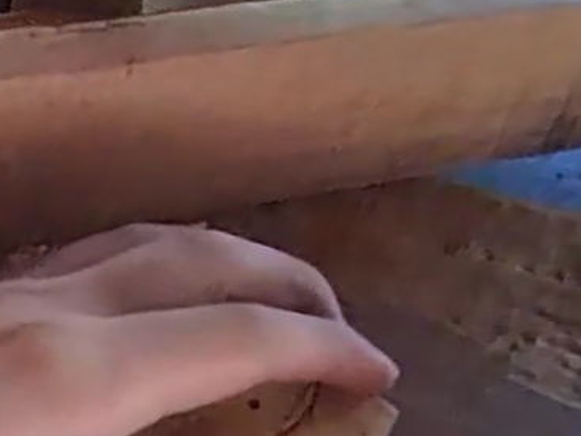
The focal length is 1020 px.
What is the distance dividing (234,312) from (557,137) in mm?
165

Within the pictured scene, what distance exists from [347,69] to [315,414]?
95 mm

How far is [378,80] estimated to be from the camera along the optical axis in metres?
0.281

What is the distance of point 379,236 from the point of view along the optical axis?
0.297 meters

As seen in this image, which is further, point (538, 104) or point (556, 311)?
point (538, 104)

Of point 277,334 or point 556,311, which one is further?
point 556,311

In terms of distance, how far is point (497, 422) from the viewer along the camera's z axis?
25.9 cm

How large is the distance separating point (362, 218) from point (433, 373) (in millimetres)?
56

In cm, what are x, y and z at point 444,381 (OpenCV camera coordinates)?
(3.7, 4.0, 26.3)

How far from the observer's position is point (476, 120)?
0.312m

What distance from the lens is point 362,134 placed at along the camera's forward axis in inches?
11.51

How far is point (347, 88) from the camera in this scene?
0.278m

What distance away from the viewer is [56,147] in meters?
0.248

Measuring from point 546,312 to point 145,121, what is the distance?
0.119 m

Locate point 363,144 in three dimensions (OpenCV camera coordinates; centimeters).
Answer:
(2.0, -2.1, 29.6)

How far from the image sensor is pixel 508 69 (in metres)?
0.303

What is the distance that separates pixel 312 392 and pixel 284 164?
0.076 metres

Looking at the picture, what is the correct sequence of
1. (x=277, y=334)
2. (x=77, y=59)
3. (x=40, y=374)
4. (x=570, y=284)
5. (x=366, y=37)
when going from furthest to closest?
(x=570, y=284) > (x=366, y=37) > (x=77, y=59) > (x=277, y=334) > (x=40, y=374)

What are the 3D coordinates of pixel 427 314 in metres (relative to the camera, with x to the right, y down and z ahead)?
(0.035, 0.025, 0.279)

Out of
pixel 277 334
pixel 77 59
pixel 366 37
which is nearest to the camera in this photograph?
pixel 277 334

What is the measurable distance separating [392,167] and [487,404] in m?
0.078

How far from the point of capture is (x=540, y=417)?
26.4 cm

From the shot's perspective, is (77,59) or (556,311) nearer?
(77,59)
